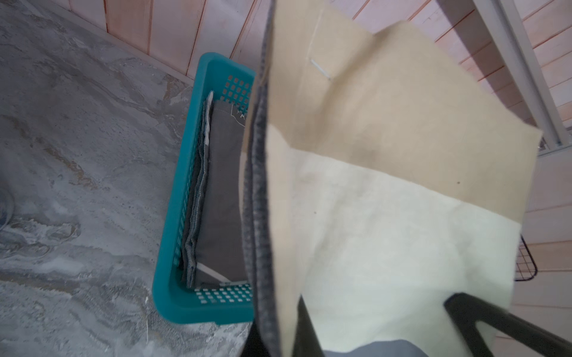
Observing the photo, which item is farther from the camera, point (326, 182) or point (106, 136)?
point (106, 136)

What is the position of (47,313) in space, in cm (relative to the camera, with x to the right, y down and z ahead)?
(-25.0, 13.3, 21.2)

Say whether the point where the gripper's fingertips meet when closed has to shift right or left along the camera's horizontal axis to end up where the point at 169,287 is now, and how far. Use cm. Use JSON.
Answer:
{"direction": "left", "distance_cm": 11.1}

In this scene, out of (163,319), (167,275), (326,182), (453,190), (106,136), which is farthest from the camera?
(106,136)

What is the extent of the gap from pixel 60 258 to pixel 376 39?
1.192 feet

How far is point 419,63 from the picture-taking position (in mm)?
116

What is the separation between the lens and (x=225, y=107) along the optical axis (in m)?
0.359

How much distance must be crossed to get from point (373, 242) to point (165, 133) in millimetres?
353

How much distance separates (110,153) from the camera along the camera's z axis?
28.9 cm

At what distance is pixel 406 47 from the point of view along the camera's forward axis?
112 millimetres

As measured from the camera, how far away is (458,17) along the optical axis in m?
0.317

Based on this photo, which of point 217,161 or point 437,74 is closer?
point 437,74

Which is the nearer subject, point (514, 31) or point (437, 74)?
point (437, 74)

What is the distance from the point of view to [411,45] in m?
0.113

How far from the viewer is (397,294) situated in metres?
0.123

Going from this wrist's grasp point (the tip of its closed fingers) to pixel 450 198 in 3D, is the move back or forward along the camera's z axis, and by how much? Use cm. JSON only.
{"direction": "forward", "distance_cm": 4.3}

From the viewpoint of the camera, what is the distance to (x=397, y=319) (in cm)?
12.7

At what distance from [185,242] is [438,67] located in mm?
284

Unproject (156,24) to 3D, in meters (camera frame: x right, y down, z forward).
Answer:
(-0.216, -0.252, 0.345)

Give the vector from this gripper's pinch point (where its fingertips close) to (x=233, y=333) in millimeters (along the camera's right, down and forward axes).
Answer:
(-72, 164, 203)

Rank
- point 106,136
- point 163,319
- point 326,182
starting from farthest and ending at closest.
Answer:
point 106,136 > point 163,319 > point 326,182

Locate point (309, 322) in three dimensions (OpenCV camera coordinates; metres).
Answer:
(0.010, 0.048, 0.072)

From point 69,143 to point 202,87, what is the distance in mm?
189

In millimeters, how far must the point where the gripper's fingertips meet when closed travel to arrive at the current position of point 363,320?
57

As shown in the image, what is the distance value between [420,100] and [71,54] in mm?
461

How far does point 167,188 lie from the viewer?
0.314 meters

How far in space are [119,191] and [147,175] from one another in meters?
0.039
